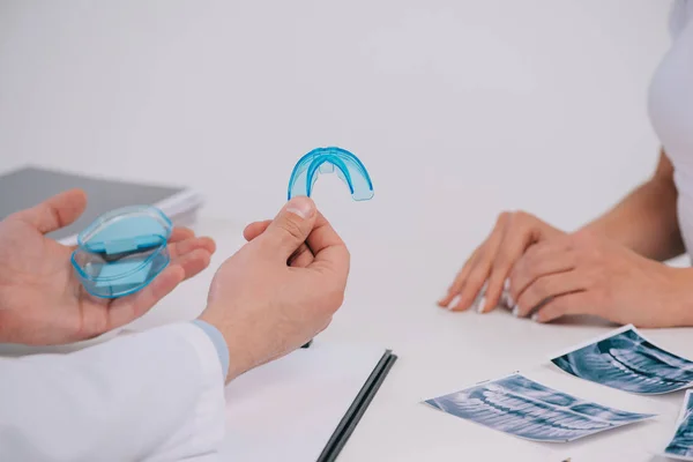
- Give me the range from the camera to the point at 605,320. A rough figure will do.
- 104 centimetres
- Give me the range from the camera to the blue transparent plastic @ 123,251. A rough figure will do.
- 104 centimetres
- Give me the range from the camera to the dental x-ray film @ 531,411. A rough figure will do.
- 89 centimetres
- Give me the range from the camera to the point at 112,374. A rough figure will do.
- 82 centimetres
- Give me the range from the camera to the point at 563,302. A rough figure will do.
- 102 centimetres
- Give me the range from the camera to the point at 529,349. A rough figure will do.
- 99 centimetres
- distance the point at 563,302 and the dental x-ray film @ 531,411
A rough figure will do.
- 15 centimetres
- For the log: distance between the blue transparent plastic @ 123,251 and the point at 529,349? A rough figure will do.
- 33 centimetres
